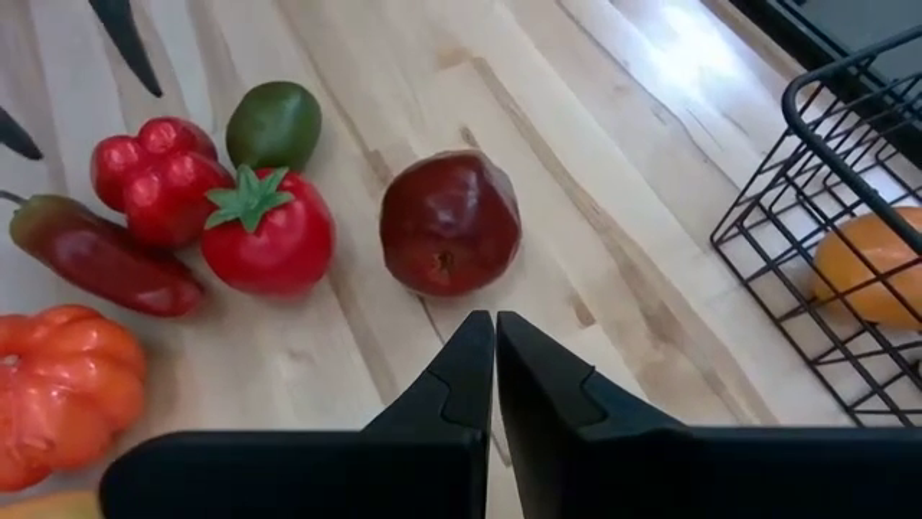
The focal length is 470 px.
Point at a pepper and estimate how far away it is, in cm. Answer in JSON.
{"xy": [84, 247], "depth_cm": 25.2}
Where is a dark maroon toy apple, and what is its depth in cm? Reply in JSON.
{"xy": [450, 206], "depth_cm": 22.5}
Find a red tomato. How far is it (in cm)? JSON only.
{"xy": [267, 258], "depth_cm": 22.8}
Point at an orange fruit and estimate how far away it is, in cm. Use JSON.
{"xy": [875, 240], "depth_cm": 25.3}
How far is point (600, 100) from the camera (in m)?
0.351
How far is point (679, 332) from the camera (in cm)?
27.5
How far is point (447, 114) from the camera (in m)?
0.343
